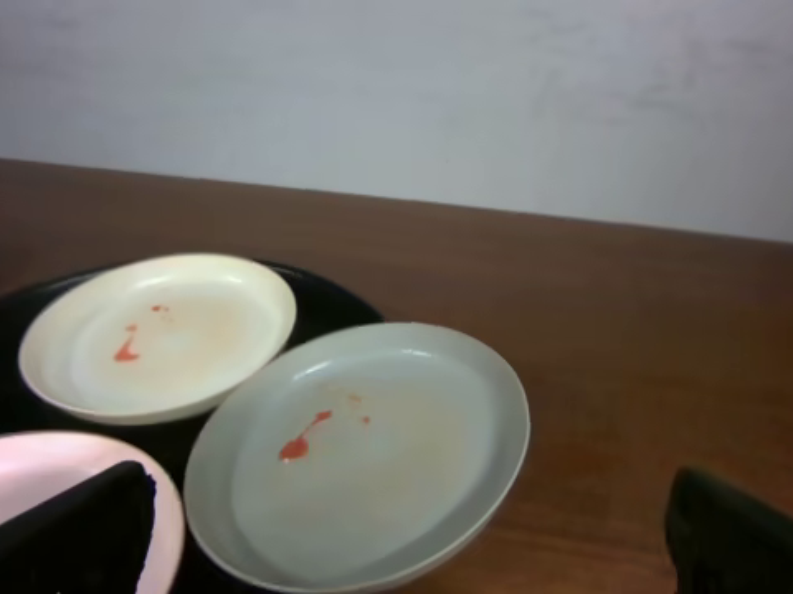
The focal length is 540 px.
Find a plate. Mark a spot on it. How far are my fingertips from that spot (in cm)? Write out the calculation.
Where the fingertips would meet: at (405, 492), depth ~ 9.5 cm
Plate: at (357, 454), depth ~ 30.2 cm
Ahead = object depth - fingertip depth = 30.2 - 9.5 = 20.7 cm
Right of the fingertips ~ -2.7 cm
Down from the fingertips ~ 5.5 cm
Straight-line distance = sqrt(ahead**2 + right**2 + down**2) = sqrt(20.7**2 + (-2.7)**2 + 5.5**2) = 21.6 cm
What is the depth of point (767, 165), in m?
0.557
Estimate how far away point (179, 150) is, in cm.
66.5
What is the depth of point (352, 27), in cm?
55.5
